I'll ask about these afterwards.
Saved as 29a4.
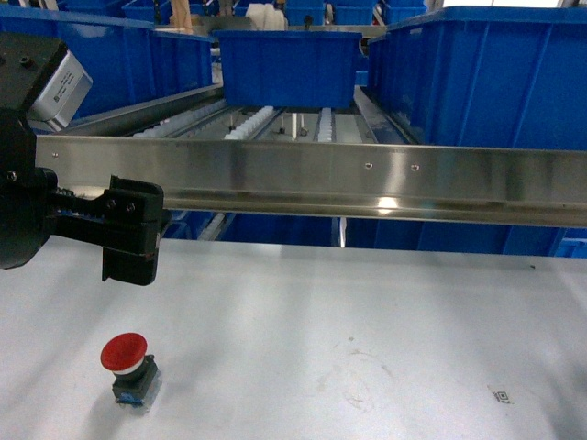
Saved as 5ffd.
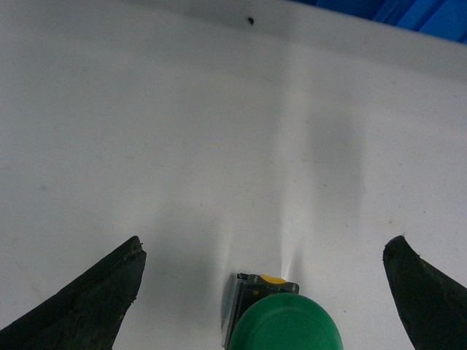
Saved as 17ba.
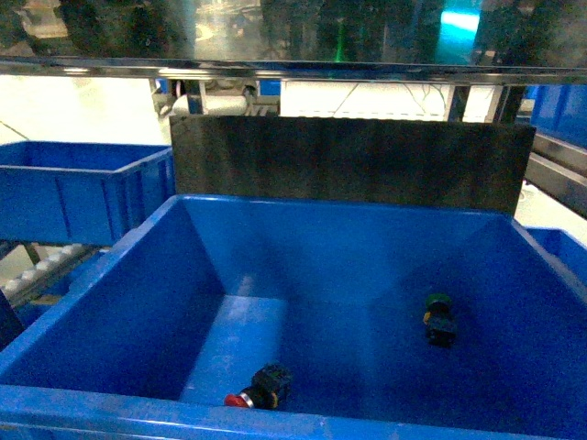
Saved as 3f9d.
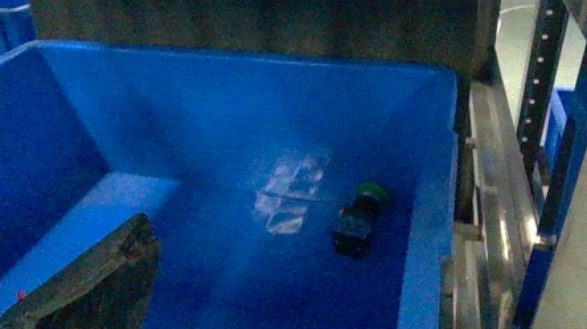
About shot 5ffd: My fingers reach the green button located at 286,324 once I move 0.5 cm right, 1.0 cm down and 2.2 cm back.
